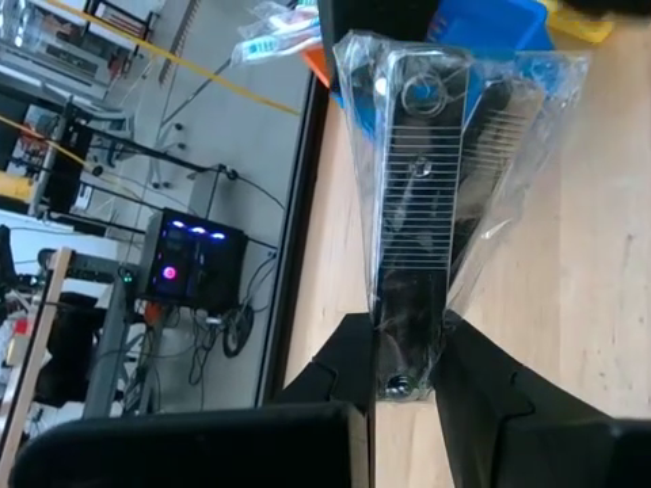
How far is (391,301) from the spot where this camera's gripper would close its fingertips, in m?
0.02

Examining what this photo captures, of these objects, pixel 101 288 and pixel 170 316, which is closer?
pixel 101 288

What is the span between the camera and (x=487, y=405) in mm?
64

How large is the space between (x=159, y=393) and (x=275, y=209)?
1428 mm

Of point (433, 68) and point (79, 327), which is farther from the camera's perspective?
point (79, 327)

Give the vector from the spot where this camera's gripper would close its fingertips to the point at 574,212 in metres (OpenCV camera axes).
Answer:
(0.115, -0.037, 0.118)

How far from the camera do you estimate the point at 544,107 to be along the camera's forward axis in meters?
0.07

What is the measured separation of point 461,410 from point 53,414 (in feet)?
9.77

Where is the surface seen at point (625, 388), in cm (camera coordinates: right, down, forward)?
(13.6, 6.6, 18.6)

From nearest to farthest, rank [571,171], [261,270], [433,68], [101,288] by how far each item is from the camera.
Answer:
[433,68], [571,171], [261,270], [101,288]

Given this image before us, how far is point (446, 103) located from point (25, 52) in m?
5.85

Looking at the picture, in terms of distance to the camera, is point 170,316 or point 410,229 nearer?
point 410,229

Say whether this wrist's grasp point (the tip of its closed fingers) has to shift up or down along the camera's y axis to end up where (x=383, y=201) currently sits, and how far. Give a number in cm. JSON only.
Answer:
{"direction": "up", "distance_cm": 2.8}

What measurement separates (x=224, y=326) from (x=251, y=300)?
0.930 ft

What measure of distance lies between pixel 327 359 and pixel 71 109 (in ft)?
9.46

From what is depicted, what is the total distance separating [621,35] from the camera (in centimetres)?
22.8

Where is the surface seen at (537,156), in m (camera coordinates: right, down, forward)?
(0.038, -0.016, 0.075)

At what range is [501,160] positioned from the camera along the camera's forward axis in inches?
2.99

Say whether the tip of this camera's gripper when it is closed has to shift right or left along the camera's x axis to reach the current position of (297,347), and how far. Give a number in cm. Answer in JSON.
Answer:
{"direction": "left", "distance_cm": 4.5}

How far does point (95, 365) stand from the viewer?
2340mm

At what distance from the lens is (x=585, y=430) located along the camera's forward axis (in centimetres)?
4.0

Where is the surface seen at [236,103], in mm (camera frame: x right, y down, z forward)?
(-644, -1033, 3310)

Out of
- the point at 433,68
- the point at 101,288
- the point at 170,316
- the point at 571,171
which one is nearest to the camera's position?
the point at 433,68

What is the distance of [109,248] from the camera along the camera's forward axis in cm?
322.1

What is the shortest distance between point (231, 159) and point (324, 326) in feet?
9.33

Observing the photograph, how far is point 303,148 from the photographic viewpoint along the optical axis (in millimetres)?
453

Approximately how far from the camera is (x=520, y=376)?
0.07m
